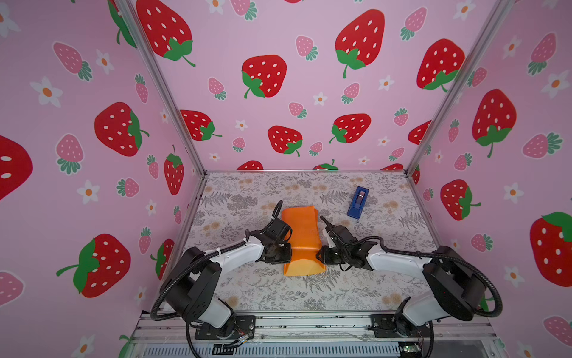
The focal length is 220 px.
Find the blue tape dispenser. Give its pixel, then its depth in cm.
(355, 209), 101.0 cm
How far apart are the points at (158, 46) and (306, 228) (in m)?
0.887
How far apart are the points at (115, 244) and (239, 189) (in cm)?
58.3
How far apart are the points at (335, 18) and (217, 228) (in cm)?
94.7
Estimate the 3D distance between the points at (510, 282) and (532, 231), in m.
0.183
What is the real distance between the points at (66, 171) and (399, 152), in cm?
131.6
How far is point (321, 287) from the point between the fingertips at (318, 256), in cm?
11.7
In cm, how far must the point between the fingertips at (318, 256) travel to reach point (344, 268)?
11.8
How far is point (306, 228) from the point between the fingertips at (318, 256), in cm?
12.2
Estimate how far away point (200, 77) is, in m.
0.886
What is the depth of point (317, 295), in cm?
83.0
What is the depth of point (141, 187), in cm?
77.3
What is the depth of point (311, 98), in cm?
95.6
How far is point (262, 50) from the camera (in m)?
0.821
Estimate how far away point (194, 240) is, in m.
0.970
